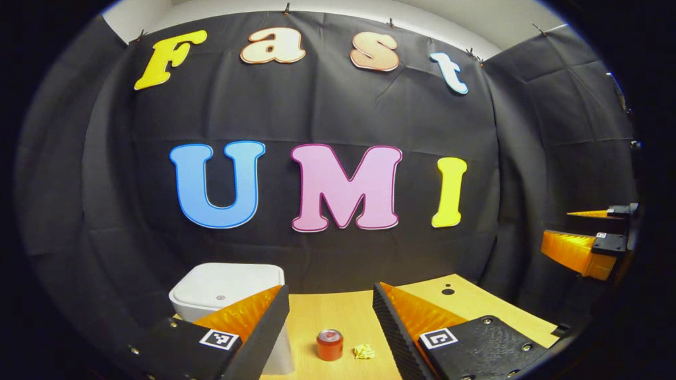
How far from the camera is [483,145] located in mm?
765

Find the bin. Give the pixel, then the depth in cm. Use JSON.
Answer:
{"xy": [223, 294], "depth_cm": 28.8}

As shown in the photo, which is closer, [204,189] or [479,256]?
[204,189]

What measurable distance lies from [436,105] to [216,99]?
32.22 inches

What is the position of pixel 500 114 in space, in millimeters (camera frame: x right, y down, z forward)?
(821, -427, 762)

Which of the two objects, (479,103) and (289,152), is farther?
(479,103)

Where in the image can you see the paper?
[363,352]

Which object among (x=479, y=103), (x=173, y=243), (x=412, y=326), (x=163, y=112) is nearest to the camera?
(x=412, y=326)

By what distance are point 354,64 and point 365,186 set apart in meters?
0.521

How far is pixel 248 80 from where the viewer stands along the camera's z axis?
1.945 ft

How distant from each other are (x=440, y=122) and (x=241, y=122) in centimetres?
72.7

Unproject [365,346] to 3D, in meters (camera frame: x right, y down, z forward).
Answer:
(0.084, 0.491, 0.426)

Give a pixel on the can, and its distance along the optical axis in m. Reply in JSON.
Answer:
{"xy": [330, 345], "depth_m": 0.348}

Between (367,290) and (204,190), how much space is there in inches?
28.98

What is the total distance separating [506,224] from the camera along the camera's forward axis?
76.9 cm

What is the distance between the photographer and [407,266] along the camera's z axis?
0.749 meters

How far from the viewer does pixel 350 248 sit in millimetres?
707

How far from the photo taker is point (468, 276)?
0.805m

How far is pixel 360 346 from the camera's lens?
0.429 m

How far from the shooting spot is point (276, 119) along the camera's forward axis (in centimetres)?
62.5
